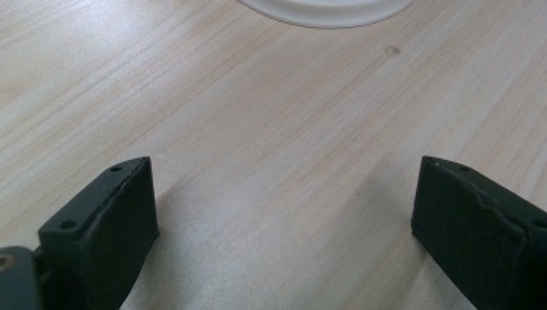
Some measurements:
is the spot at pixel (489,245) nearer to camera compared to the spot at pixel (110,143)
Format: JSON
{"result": true}

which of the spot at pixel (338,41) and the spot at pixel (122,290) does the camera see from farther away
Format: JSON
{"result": "spot at pixel (338,41)"}

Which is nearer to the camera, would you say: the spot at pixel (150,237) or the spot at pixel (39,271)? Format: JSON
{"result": "spot at pixel (39,271)"}

